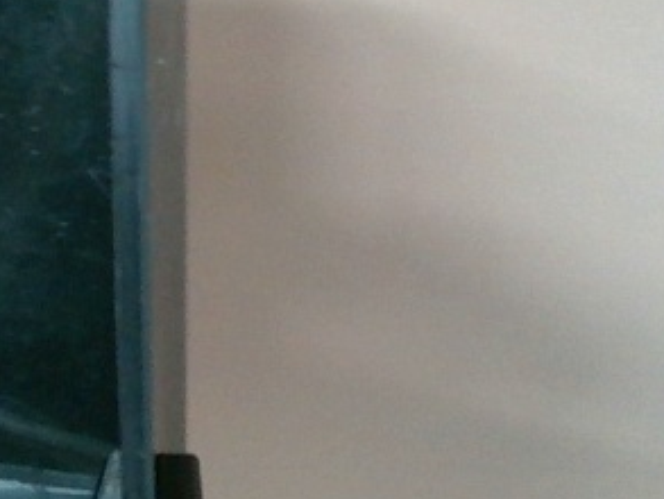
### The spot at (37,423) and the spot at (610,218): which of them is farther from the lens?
The spot at (610,218)

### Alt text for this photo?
A blurry close-up of a dark, blue-edged panel beside a plain beige surface.

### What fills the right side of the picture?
A plain, pale beige surface

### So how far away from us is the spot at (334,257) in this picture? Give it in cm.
Roughly 34.0 cm

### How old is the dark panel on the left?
Can't tell from a photo

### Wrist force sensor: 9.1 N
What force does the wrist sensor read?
9.1 N

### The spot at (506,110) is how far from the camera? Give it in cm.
Roughly 33.2 cm

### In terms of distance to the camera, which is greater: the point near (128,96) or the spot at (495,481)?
The spot at (495,481)

